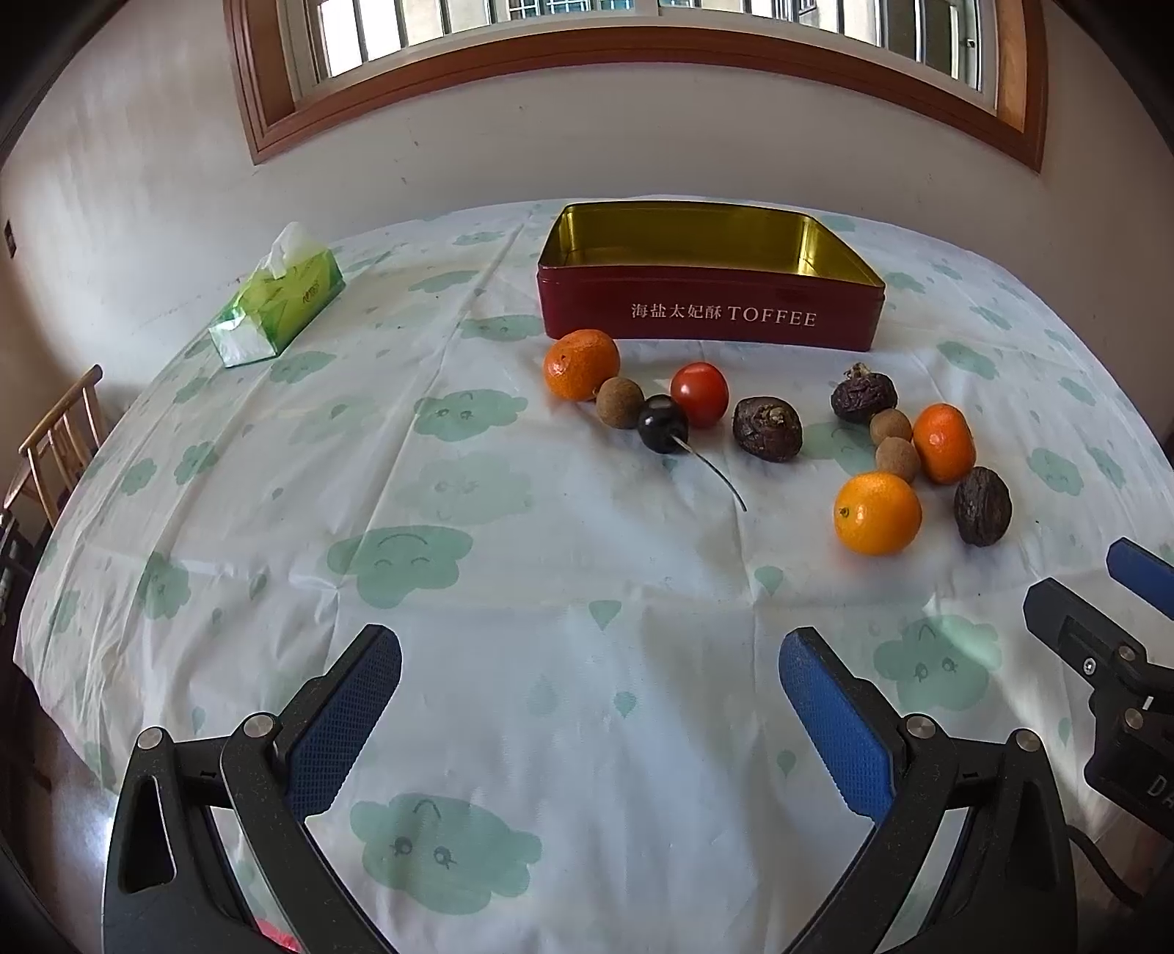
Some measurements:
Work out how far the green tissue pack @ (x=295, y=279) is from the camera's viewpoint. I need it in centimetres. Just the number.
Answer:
34
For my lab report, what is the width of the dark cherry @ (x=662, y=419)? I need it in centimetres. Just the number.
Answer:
2
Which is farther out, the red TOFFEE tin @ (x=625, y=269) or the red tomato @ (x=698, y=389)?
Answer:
red TOFFEE tin
